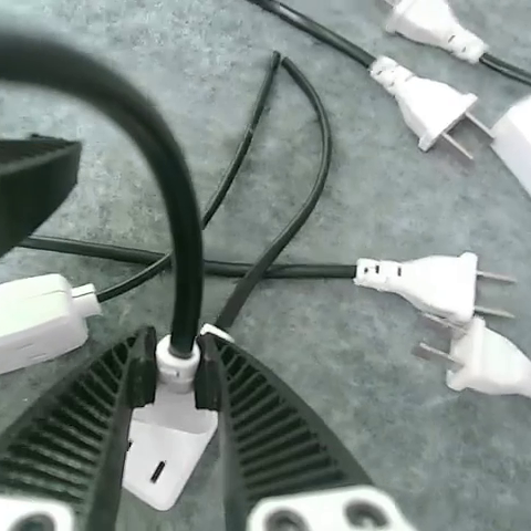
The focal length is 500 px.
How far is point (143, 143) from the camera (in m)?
0.077
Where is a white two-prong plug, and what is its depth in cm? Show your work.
Pixel: (483, 360)
Endpoints: (482, 391), (492, 330)
Apparent size = √((492 − 482)² + (391 − 330)²) = 62 px
Actual size ≈ 2.0 cm
Depth = focal length × actual size ÷ apparent size = 500 × 2.0 ÷ 62 = 16.1 cm
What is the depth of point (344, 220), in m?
0.190
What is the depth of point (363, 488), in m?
0.078
